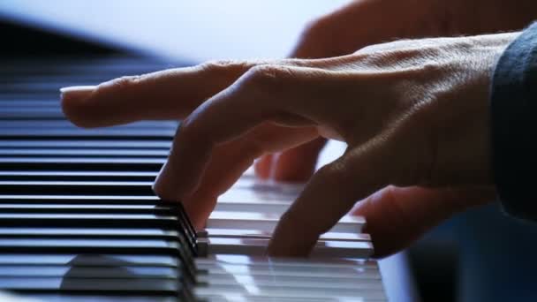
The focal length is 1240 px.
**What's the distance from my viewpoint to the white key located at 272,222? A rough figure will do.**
40 centimeters

